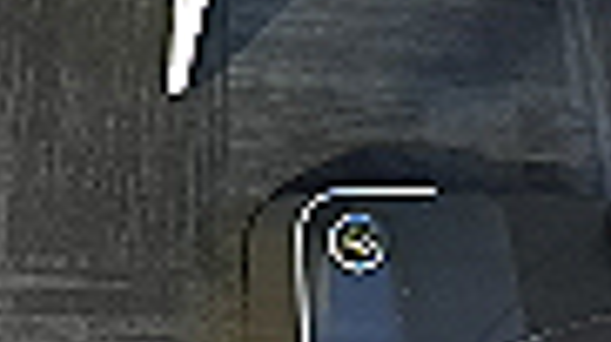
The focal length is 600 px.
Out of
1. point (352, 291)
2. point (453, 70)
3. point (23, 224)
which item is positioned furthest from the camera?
point (453, 70)

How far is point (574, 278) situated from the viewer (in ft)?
2.24

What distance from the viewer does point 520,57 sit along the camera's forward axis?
1.05 metres

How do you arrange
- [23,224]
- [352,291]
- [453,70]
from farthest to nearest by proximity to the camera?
1. [453,70]
2. [23,224]
3. [352,291]

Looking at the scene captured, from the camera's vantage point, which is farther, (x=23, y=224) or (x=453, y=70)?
(x=453, y=70)

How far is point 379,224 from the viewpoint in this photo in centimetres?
58.3

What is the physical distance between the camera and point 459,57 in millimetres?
1017

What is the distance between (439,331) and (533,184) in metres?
0.50

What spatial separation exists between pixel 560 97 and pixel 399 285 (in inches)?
25.24

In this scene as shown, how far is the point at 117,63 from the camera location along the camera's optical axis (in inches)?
32.99

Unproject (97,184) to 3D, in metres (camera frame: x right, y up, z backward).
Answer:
(-0.277, -0.018, -0.791)

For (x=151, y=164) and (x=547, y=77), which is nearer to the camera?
(x=151, y=164)

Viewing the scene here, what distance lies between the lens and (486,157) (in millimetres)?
983

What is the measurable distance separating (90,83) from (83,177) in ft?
0.44

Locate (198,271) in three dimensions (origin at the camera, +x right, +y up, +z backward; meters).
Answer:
(-0.144, -0.135, -0.801)

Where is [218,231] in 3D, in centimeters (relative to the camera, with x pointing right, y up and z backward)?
(-12.0, -8.3, -82.3)

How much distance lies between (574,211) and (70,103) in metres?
0.66

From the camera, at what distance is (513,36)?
3.483 feet

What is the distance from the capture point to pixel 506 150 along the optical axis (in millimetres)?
999

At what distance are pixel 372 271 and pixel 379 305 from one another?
32 millimetres

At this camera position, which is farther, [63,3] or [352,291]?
[63,3]

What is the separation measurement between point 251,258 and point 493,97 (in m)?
0.53

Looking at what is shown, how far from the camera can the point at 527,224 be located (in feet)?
2.30
